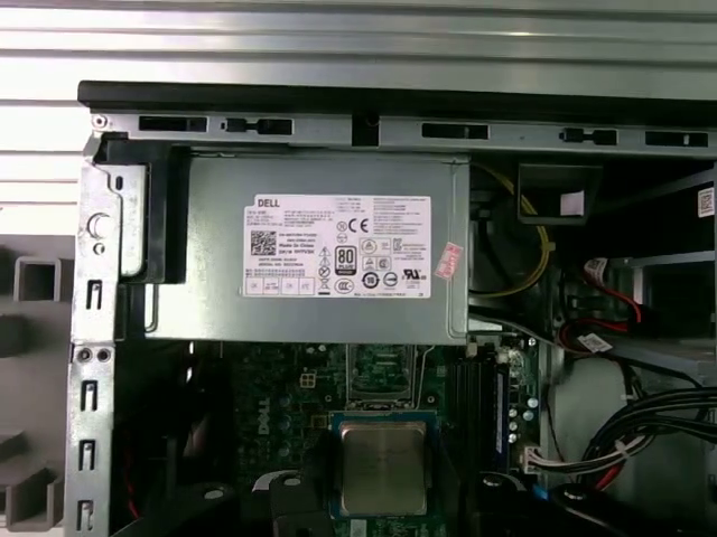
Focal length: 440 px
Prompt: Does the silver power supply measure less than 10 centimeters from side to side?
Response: Yep

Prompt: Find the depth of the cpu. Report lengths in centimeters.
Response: Around 15.0 centimeters

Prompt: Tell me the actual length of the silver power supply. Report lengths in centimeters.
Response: Around 11.3 centimeters

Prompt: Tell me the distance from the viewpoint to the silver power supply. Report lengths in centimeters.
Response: Around 18.4 centimeters

